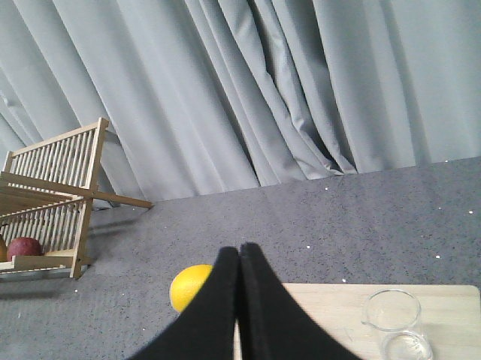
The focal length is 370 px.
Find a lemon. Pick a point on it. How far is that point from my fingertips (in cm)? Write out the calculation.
Where the fingertips would meet: pixel (245, 271), depth ≈ 11.7 cm
Lemon: pixel (189, 280), depth ≈ 48.9 cm
Forward = object depth - fingertip depth = 48.9 - 11.7 = 37.2 cm
Right of the fingertips ≈ -7.1 cm
Down from the fingertips ≈ 11.3 cm
Straight-line distance = sqrt(forward^2 + right^2 + down^2) = sqrt(37.2^2 + (-7.1)^2 + 11.3^2) = 39.5 cm
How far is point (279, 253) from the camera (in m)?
0.603
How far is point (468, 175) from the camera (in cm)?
59.0
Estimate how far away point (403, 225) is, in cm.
54.7
